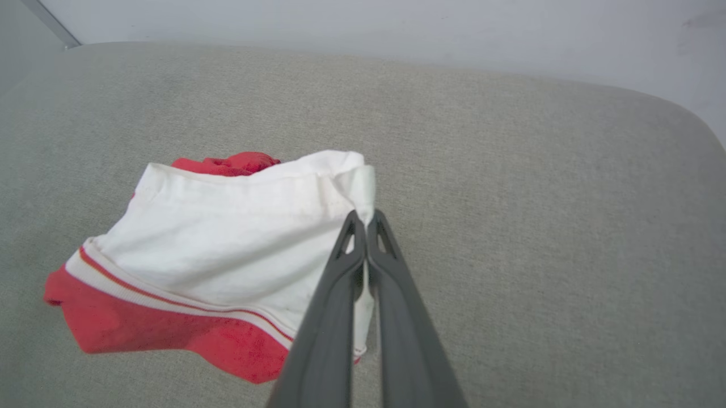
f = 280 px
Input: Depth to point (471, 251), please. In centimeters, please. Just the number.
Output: 23.2
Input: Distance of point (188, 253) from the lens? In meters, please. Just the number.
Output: 0.120
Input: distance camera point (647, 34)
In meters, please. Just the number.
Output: 0.394
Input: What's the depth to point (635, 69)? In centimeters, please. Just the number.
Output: 44.0
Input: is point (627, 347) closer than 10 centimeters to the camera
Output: no
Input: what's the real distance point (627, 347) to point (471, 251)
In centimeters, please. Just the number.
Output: 13.1
